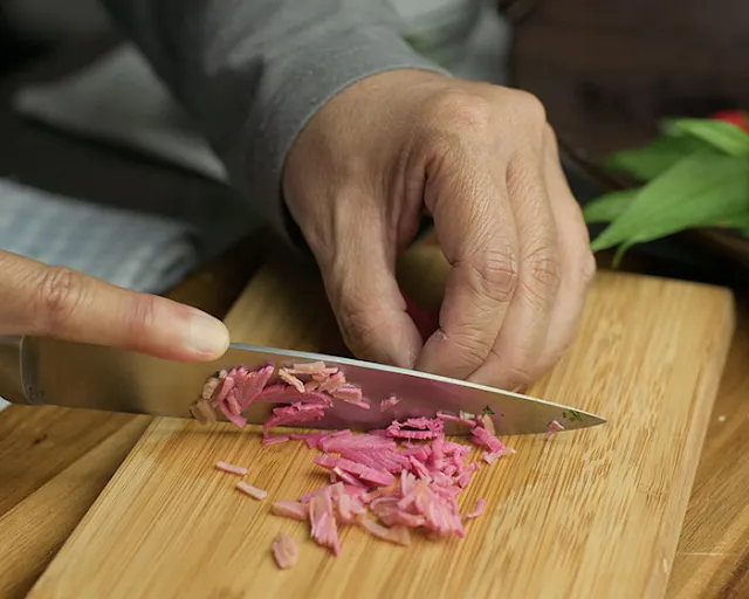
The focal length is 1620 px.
Q: camera to the shiny metal blade near 187,380 distance pls
A: 43.6 centimetres.
Q: Give me the depth of the point at 124,82.
A: 63.1 centimetres.
Q: How much is the distance from the point at 320,365 to the point at 651,449?
A: 9.4 centimetres.
Q: depth from camera for the point at 320,365
A: 43.1 centimetres.
Q: How far does the shiny metal blade near 187,380 sit from the point at 124,82?
A: 22.7 centimetres.
Q: What depth would a depth sensor at the camera report for the point at 651,449?
A: 44.4 centimetres.
Q: I want to know how far the point at 447,23 is from the camera.
A: 63.2 centimetres.
